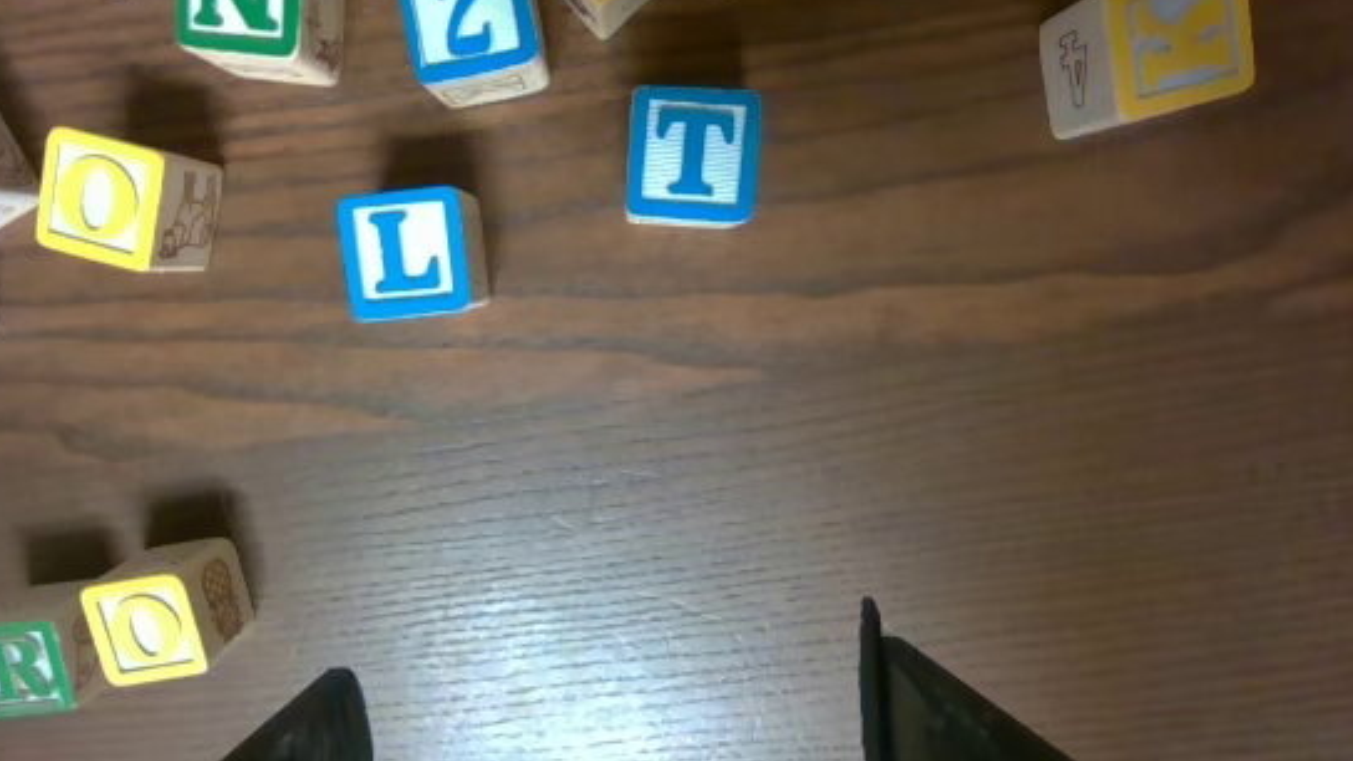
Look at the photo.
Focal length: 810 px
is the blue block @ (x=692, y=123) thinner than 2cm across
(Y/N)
N

